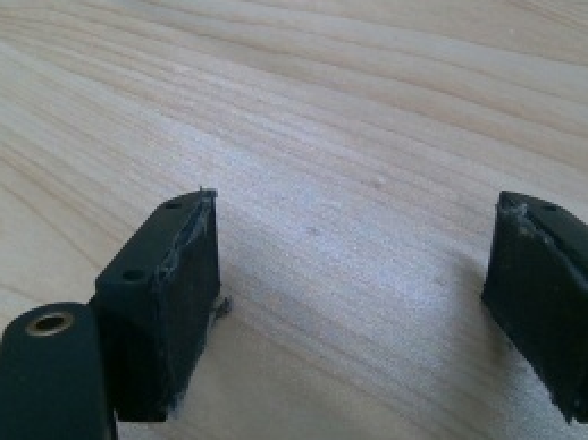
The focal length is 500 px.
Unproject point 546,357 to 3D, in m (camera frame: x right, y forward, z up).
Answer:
(0.039, 0.076, -0.021)

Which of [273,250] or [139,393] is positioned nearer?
[139,393]

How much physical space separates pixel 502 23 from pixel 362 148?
64 millimetres

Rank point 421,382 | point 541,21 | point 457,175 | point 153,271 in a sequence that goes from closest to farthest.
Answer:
point 153,271, point 421,382, point 457,175, point 541,21

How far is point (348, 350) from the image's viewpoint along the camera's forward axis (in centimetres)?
10.1

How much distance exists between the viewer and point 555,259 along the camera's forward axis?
2.87 inches

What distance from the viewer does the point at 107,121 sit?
131 mm

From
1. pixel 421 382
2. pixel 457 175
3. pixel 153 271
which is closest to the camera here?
pixel 153 271

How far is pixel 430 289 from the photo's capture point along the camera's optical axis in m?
0.106

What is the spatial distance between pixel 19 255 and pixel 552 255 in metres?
0.109

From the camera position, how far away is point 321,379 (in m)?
0.099

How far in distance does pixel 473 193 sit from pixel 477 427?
0.172ft

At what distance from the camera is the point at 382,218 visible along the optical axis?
115mm

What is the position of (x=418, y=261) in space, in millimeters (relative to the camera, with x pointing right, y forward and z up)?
(28, 109, -9)

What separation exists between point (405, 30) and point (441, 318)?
0.087 m

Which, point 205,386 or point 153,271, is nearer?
point 153,271

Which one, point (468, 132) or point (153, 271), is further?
point (468, 132)

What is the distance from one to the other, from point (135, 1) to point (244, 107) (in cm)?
5.6

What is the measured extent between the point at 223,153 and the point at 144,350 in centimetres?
6.7

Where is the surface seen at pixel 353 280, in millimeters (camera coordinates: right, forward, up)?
(13, 108, -13)

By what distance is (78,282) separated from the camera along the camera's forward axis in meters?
0.110

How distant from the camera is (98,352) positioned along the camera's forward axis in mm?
59

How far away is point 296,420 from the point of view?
0.095 meters
